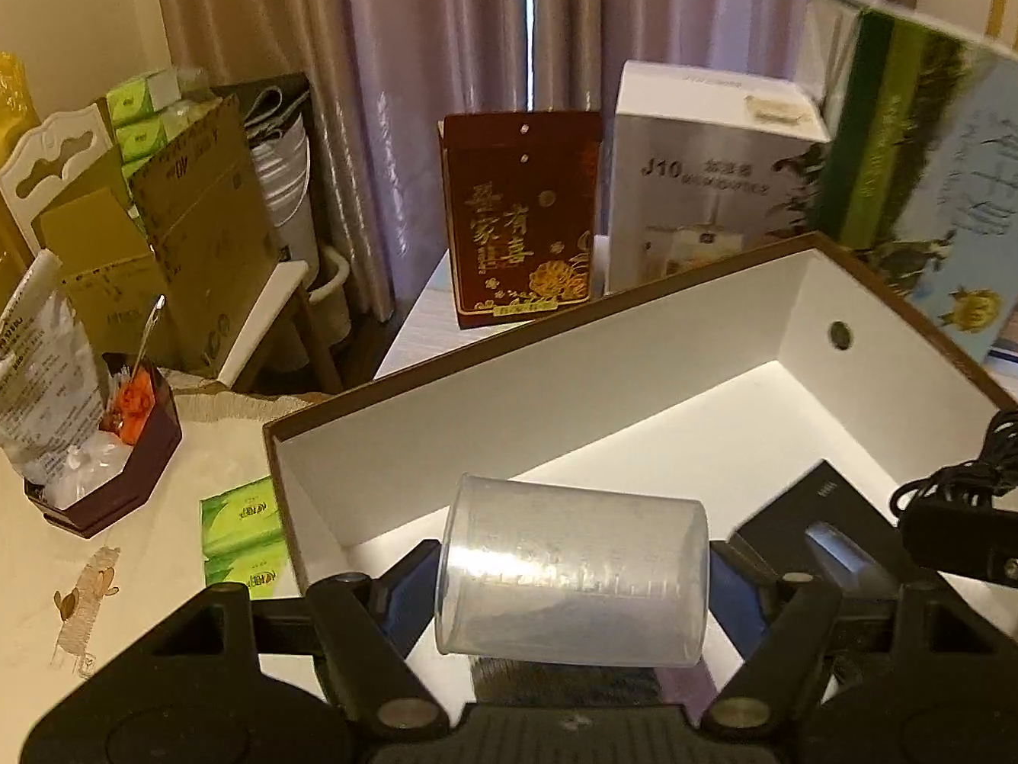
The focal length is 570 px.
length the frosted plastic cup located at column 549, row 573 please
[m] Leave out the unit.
0.067
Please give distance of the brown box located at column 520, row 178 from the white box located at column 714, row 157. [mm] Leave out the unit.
127
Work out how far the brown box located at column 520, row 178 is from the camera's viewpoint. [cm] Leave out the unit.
35.3
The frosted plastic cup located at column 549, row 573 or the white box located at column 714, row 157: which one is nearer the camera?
frosted plastic cup
